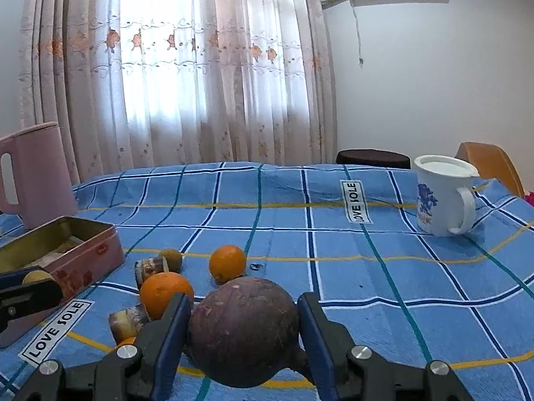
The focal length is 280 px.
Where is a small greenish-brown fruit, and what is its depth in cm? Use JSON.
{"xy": [172, 255], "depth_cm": 28.8}
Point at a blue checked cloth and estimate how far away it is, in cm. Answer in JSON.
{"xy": [433, 290], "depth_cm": 21.0}
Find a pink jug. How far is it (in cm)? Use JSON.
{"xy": [40, 174], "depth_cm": 44.5}
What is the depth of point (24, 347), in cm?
17.4
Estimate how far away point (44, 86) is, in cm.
78.9
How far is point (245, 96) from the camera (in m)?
1.57
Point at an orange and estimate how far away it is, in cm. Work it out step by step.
Position in the image: (227, 263)
Opposite edges: (209, 270), (245, 254)
Apparent size = √((245 − 209)² + (270 − 254)²) = 39 px
Real size ≈ 3.8 cm
Distance = focal length × real size / apparent size = 280 × 3.8 / 39 = 27.3 cm
